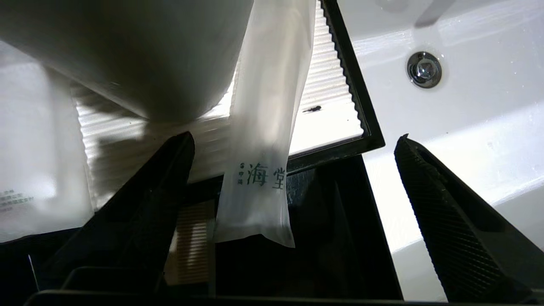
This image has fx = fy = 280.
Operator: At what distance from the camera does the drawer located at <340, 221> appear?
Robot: 18.8 centimeters
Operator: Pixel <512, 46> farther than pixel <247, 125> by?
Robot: 29.8 centimeters
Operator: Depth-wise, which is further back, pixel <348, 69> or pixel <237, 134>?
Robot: pixel <348, 69>
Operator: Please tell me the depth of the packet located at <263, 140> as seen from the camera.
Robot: 12.0 centimeters
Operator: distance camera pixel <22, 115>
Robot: 11.3 centimeters
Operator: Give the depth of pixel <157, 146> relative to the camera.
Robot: 12.8 centimeters
